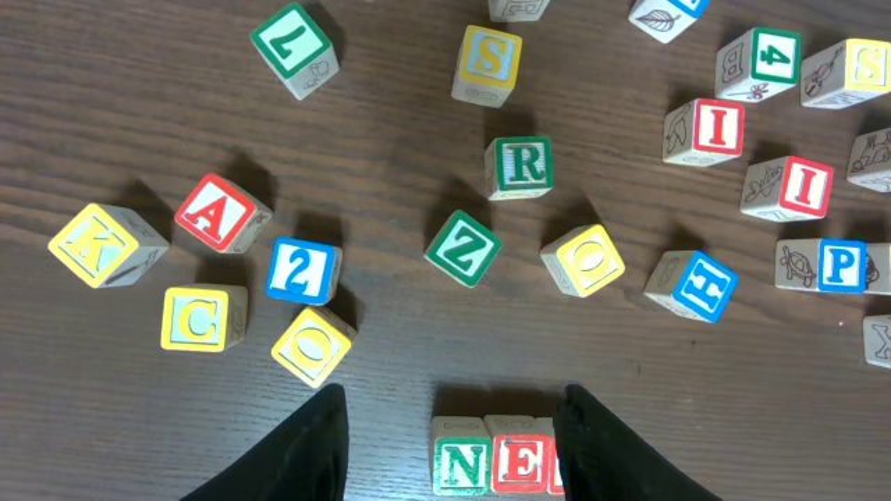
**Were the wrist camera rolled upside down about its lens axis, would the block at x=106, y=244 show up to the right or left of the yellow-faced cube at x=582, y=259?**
Right

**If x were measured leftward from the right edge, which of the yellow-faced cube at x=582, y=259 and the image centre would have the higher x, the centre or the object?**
The centre

